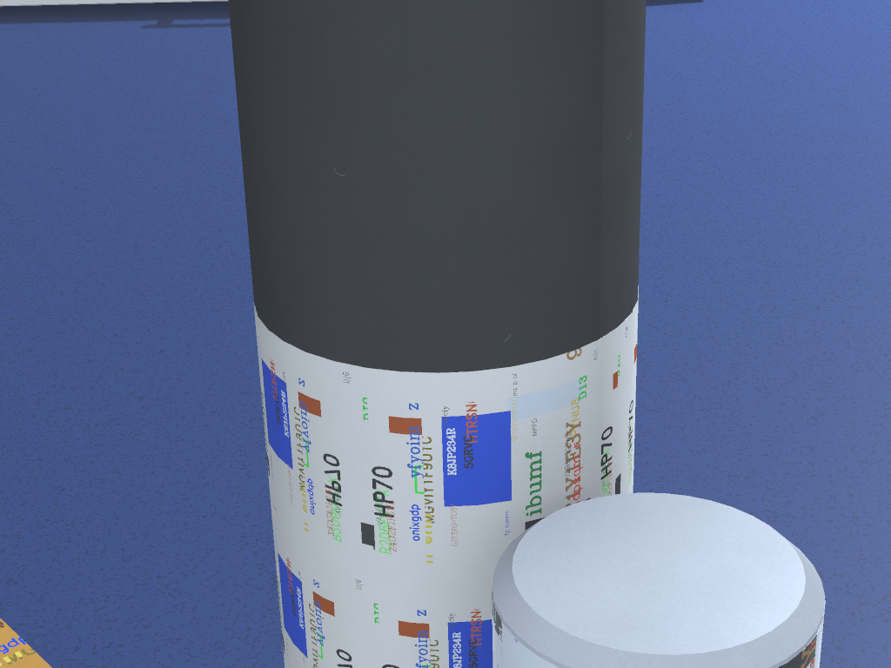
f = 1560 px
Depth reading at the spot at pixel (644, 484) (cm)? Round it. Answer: about 58 centimeters
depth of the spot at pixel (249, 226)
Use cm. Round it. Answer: about 34 centimeters
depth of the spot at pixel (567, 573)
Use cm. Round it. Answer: about 31 centimeters
